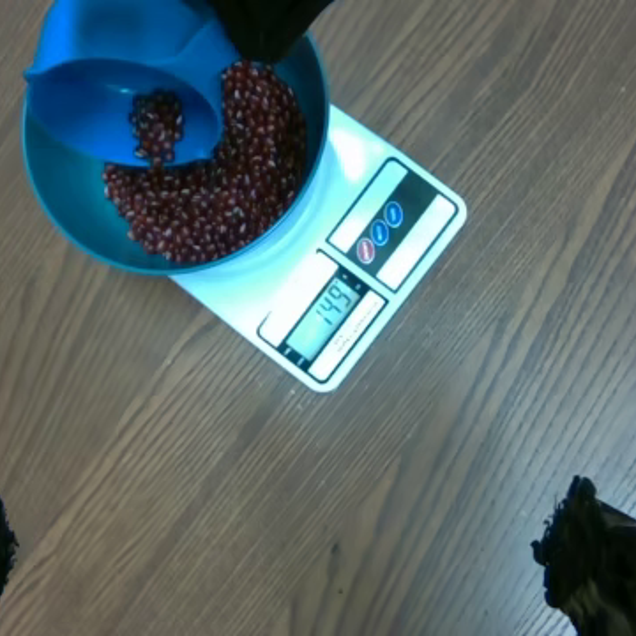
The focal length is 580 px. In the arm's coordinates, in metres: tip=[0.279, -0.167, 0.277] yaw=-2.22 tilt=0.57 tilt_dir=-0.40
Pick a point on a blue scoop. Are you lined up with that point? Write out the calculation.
Blue scoop: at (124, 50)
Going straight down, the gripper lands at: (355, 411)
Error right in the image ≈ -0.083 m
Error up in the image ≈ 0.151 m
Image right, in the arm's axes = (cos(yaw), sin(yaw)) = (cos(-2.22), sin(-2.22)) = (-0.605, -0.797)
Image up, in the arm's axes = (-sin(yaw), cos(yaw)) = (0.797, -0.605)
Move = error right × image right + error up × image up = -0.083 × (-0.605, -0.797) + 0.151 × (0.797, -0.605) = (0.171, -0.025) m
Target = tip + move = (0.279, -0.167) + (0.171, -0.025) = (0.450, -0.192) m
Length of the move = √(0.171² + (-0.025)²) = 0.173 m
Lined up (within 0.02 m)? 0.173 ≥ 0.02, so no
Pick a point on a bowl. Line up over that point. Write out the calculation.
Bowl: at (66, 174)
Going straight down, the gripper lands at: (355, 411)
Error right in the image ≈ -0.162 m
Error up in the image ≈ 0.138 m
Image right, in the arm's axes = (cos(yaw), sin(yaw)) = (cos(-2.22), sin(-2.22)) = (-0.605, -0.797)
Image up, in the arm's axes = (-sin(yaw), cos(yaw)) = (0.797, -0.605)
Move = error right × image right + error up × image up = -0.162 × (-0.605, -0.797) + 0.138 × (0.797, -0.605) = (0.208, 0.046) m
Target = tip + move = (0.279, -0.167) + (0.208, 0.046) = (0.487, -0.121) m
Length of the move = √(0.208² + 0.046²) = 0.213 m
Lined up already (within 0.02 m)? 0.213 ≥ 0.02, so no
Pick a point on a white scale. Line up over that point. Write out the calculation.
White scale: at (310, 294)
Going straight down, the gripper lands at: (355, 411)
Error right in the image ≈ -0.027 m
Error up in the image ≈ 0.074 m
Image right, in the arm's axes = (cos(yaw), sin(yaw)) = (cos(-2.22), sin(-2.22)) = (-0.605, -0.797)
Image up, in the arm's axes = (-sin(yaw), cos(yaw)) = (0.797, -0.605)
Move = error right × image right + error up × image up = -0.027 × (-0.605, -0.797) + 0.074 × (0.797, -0.605) = (0.075, -0.023) m
Target = tip + move = (0.279, -0.167) + (0.075, -0.023) = (0.354, -0.190) m
Length of the move = √(0.075² + (-0.023)²) = 0.078 m
Lined up already (within 0.02 m)? 0.078 ≥ 0.02, so no
